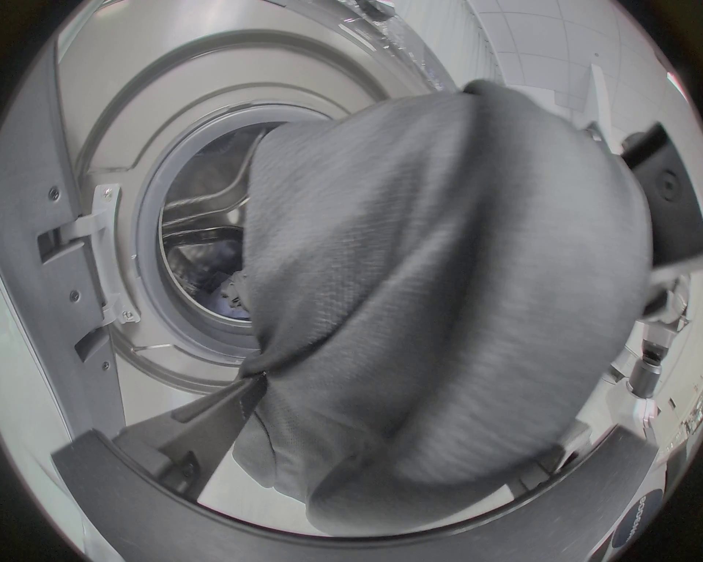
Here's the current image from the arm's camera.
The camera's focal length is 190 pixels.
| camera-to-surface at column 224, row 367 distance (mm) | 212 |
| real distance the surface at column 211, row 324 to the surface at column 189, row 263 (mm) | 259 |
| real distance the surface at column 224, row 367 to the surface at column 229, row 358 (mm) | 18 |
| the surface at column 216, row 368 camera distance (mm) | 203 |
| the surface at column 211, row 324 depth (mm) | 224 |
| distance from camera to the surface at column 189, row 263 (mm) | 368 |
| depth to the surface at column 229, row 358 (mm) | 212 |
